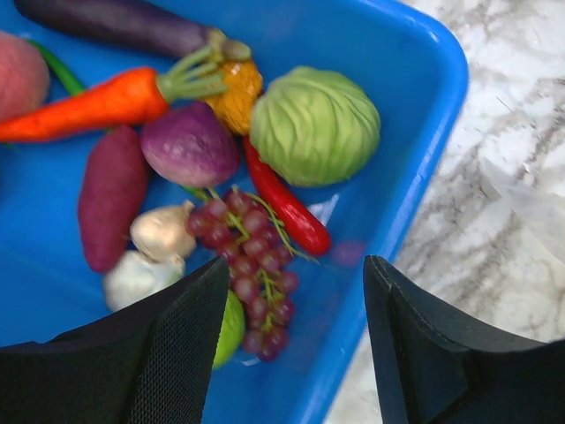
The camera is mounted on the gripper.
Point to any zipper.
I can't find the zipper in this picture.

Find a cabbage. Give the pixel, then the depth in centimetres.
(316, 124), 25.7 cm

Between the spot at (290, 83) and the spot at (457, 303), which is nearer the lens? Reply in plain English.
The spot at (290, 83), I think.

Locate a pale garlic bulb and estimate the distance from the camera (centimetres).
(161, 231), 29.9 cm

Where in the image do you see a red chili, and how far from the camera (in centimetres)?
(285, 208), 31.4 cm

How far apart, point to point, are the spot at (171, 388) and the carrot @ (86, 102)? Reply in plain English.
~28.2 cm

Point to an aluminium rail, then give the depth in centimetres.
This image doesn't seem to have an aluminium rail in it.

